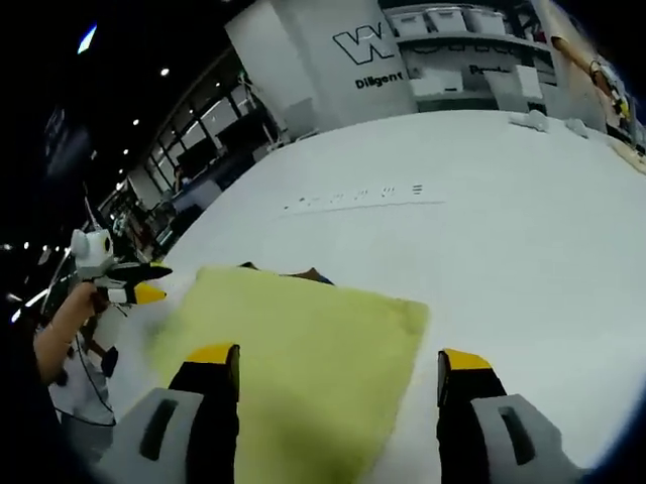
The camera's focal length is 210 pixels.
Query: What distance separates the point at <275, 393> from the camera? Measure in inches.
Result: 5.7
Query: Estimate the distance between the camera and the point at <367, 307>. Measure in inches.
Result: 6.9
Query: Which is nearer in depth, the point at <452, 297> or the point at <287, 187>?
Result: point at <452, 297>
Query: What depth does the camera see the point at <294, 431> at? Measure in inches.
Result: 4.6
Query: The point at <348, 237>: how much farther than the point at <398, 321>? Measure in inches.
Result: 4.0
Query: So how far is the point at <348, 237> from the point at <294, 431>? Measure in inches.
Result: 8.4
